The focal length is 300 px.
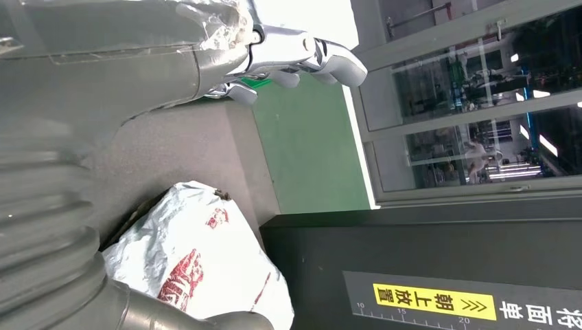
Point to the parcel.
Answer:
[200, 269]

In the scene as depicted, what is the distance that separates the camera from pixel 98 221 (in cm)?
19.9
